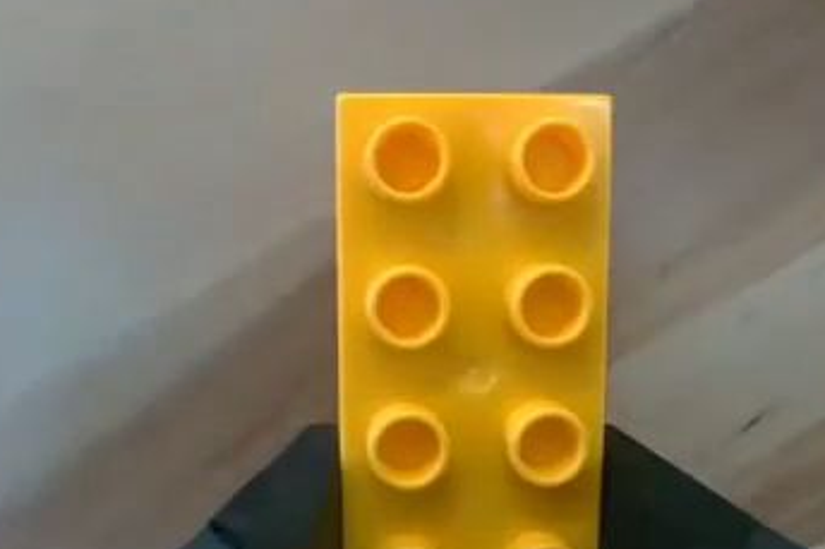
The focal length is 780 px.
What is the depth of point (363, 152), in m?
0.088
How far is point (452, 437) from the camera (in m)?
0.090
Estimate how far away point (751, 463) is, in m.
0.128
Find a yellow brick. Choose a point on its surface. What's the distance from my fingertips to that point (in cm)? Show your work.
Where the fingertips would meet: at (463, 469), depth ≈ 11.0 cm
Yellow brick: at (473, 358), depth ≈ 8.9 cm
Ahead = object depth - fingertip depth = 8.9 - 11.0 = -2.1 cm
Right of the fingertips ≈ -0.1 cm
Down from the fingertips ≈ -1.6 cm
Distance = √(ahead² + right² + down²) = √((-2.1)² + (-0.1)² + (-1.6)²) = 2.6 cm
